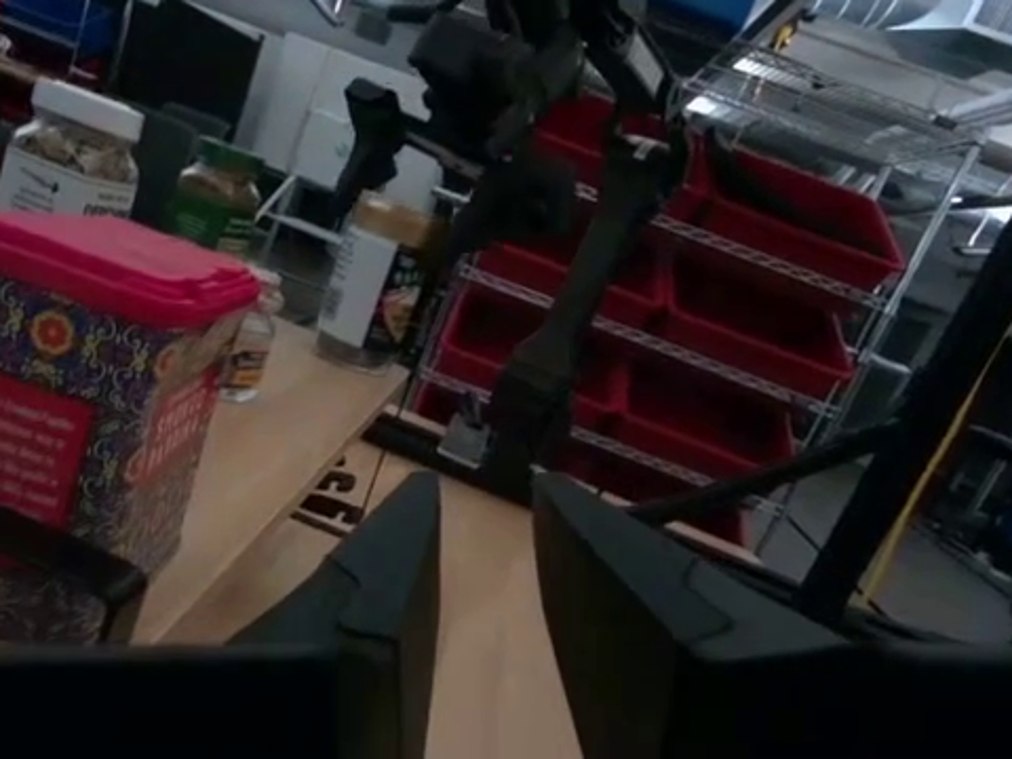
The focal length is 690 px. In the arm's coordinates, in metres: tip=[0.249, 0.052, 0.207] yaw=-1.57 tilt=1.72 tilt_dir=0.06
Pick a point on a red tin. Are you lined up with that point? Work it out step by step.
Red tin: at (62, 422)
Spot straight below the gripper: below the picture
Gap right in the picture ~ -0.076 m
Gap up in the picture ~ 0.020 m
Picture right, in the arm's axes = (cos(yaw), sin(yaw)) = (cos(-1.57), sin(-1.57)) = (0.001, -1.000)
Picture up, in the arm's axes = (-sin(yaw), cos(yaw)) = (1.000, 0.001)
Move = gap right * picture right + gap up * picture up = -0.076 * (0.001, -1.000) + 0.020 * (1.000, 0.001) = (0.020, 0.076) m
Target = tip + move = (0.249, 0.052) + (0.020, 0.076) = (0.269, 0.128) m
Length of the move = sqrt(0.020**2 + 0.076**2) = 0.079 m
Lined up (within 0.02 m)? 0.079 >= 0.02, so no
